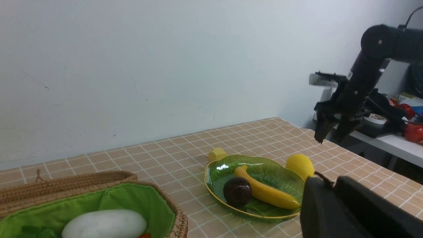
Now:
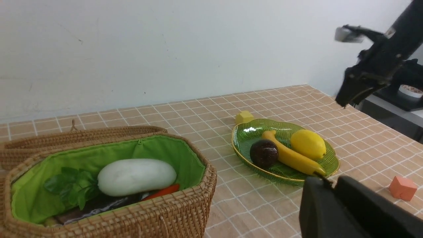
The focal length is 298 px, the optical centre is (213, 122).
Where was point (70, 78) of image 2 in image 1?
[35, 126]
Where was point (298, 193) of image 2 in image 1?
[273, 230]
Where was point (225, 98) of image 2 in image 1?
[197, 135]
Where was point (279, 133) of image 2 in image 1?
[252, 168]
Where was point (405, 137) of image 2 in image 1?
[373, 163]
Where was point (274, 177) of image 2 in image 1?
[249, 215]
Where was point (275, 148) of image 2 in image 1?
[248, 186]
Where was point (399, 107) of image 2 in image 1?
[365, 135]
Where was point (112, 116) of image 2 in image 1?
[81, 162]
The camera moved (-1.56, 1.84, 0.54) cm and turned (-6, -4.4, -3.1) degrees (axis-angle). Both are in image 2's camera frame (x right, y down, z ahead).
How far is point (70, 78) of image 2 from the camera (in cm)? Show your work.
Same point in image 1: (35, 126)
Lens distortion: small
With the camera's turn undone = (35, 126) rotated by (6, 4.4, 3.1) degrees = (65, 86)
Disparity in y = 86 - 78 = 8 px, too small to triangulate
Depth by eye: about 72.9 cm
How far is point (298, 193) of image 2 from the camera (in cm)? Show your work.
Same point in image 1: (273, 230)
Lens distortion: small
With the camera's turn undone = (273, 230) rotated by (6, 4.4, 3.1) degrees = (290, 201)
Disparity in x = 290 - 298 = -8 px, too small to triangulate
Depth by eye: about 63.4 cm
